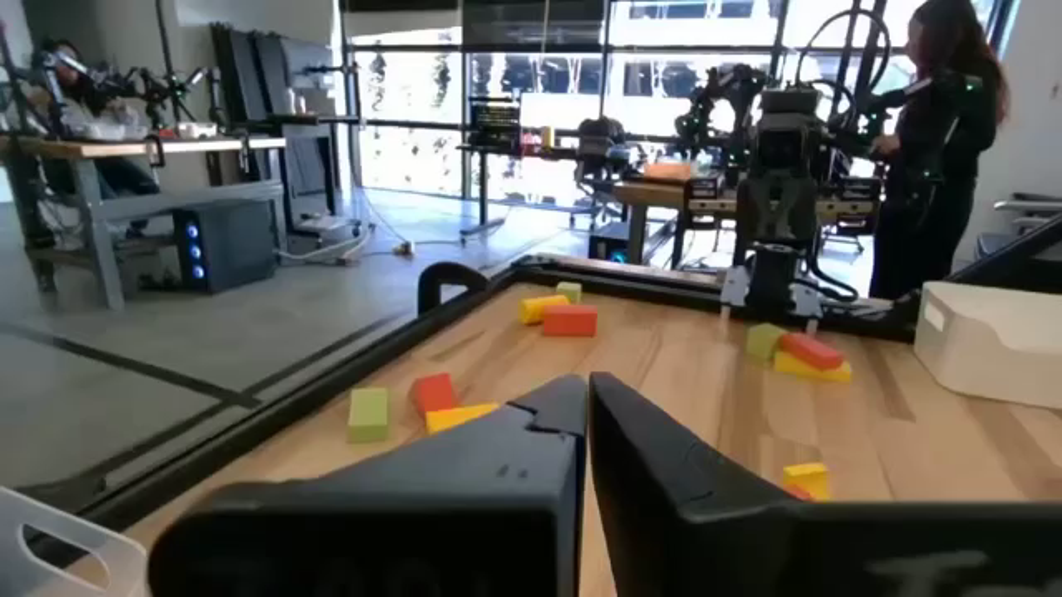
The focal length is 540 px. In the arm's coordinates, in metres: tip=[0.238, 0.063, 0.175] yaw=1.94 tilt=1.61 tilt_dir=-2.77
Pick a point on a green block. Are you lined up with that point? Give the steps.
Green block: at (367, 422)
Spot straight below the gripper: below the picture
Gap right in the picture ≈ -0.132 m
Gap up in the picture ≈ 0.274 m
Picture right, in the arm's axes = (cos(yaw), sin(yaw)) = (cos(1.94), sin(1.94)) = (-0.361, 0.933)
Picture up, in the arm's axes = (-sin(yaw), cos(yaw)) = (-0.933, -0.361)
Move = gap right · picture right + gap up · picture up = -0.132 · (-0.361, 0.933) + 0.274 · (-0.933, -0.361) = (-0.208, -0.222) m
Target = tip + move = (0.238, 0.063) + (-0.208, -0.222) = (0.030, -0.159) m
Distance to move = √((-0.208)² + (-0.222)²) = 0.304 m
Lined up (within 0.02 m)? 0.304 ≥ 0.02, so no
